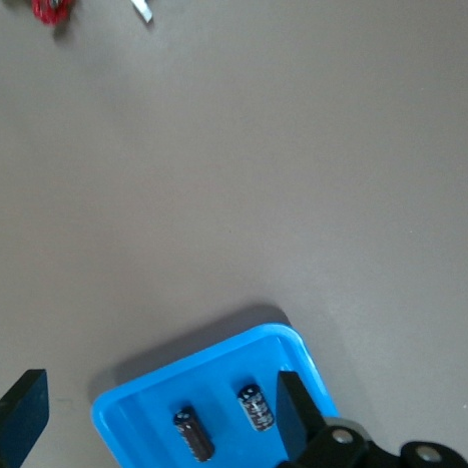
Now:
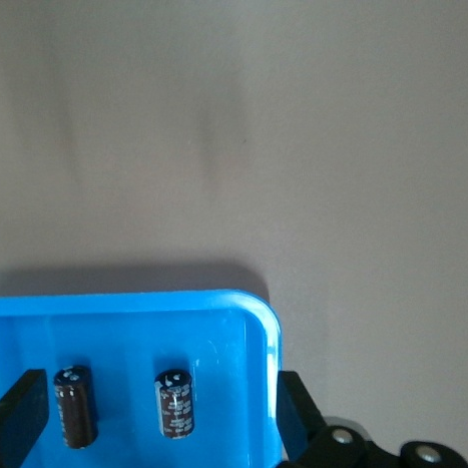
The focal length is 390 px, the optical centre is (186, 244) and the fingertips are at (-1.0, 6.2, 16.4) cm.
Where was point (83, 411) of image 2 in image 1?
[200, 435]
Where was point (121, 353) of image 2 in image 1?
[209, 389]
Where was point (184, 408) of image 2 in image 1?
[263, 408]
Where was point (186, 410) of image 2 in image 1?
[265, 409]
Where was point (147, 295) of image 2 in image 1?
[211, 347]
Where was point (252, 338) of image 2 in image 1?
[288, 350]
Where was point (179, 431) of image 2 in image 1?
[266, 424]
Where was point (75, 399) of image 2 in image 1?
[192, 429]
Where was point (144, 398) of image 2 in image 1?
[235, 412]
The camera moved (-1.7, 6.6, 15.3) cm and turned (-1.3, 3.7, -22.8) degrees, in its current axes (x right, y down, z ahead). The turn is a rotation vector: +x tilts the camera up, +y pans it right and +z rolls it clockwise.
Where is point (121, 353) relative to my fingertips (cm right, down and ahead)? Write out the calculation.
Same point in image 1: (209, 389)
Lens distortion: small
With the camera's turn undone = (209, 389) rotated by (1.3, -3.7, 22.8) degrees = (128, 372)
Parallax in y = 372 − 353 = 19 px
Pixels from centre = 372 − 244 = 128 px
Depth = (focal length × move down − pixels from centre × move ahead) ÷ parallax = (390 × 6.6 − 128 × 15.3) ÷ 19 = (2574 − 1958.4) ÷ 19 = 615.6 ÷ 19 = 32.4 cm
Right of the camera = (x − centre x) × depth ÷ focal length = (121 − 186) × 32.4 ÷ 390 = -5.4 cm
Down from the camera = (y − centre y) × depth ÷ focal length = (353 − 244) × 32.4 ÷ 390 = 9.1 cm
Offset = (right, down, depth) − fingertips = (-5.4, 9.1, 32.4) − (-1.0, 6.2, 16.4) = (-4.4, 2.9, 16.0) cm
Between the fingers? no
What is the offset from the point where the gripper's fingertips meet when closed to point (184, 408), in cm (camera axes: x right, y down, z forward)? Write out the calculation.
Same point in image 1: (263, 408)
Lens distortion: small, but the parallax is too slight for a reliable depth
Estimated depth ≈ 30.3 cm
Right of the camera = (x − centre x) × depth ÷ focal length = (184 − 186) × 30.3 ÷ 390 = -0.2 cm
Down from the camera = (y − centre y) × depth ÷ focal length = (408 − 244) × 30.3 ÷ 390 = 12.7 cm
Offset = (right, down, depth) − fingertips = (-0.2, 12.7, 30.3) − (-1.0, 6.2, 16.4) = (0.8, 6.5, 13.9) cm
Between the fingers? no
